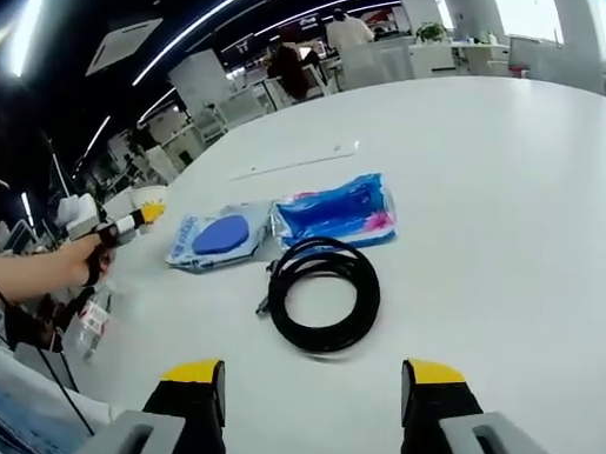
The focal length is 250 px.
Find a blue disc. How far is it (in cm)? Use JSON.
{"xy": [226, 234], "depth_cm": 35.0}
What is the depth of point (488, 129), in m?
0.309
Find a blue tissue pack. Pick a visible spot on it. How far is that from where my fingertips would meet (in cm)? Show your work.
Where the fingertips would meet: pixel (327, 353), depth ≈ 12.8 cm
Blue tissue pack: pixel (354, 212), depth ≈ 27.6 cm
Ahead = object depth - fingertip depth = 27.6 - 12.8 = 14.8 cm
Right of the fingertips ≈ 4.3 cm
Down from the fingertips ≈ -10.1 cm
Total distance = √(ahead² + right² + down²) = √(14.8² + 4.3² + (-10.1)²) = 18.4 cm
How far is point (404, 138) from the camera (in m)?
0.378
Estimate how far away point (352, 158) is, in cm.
38.9
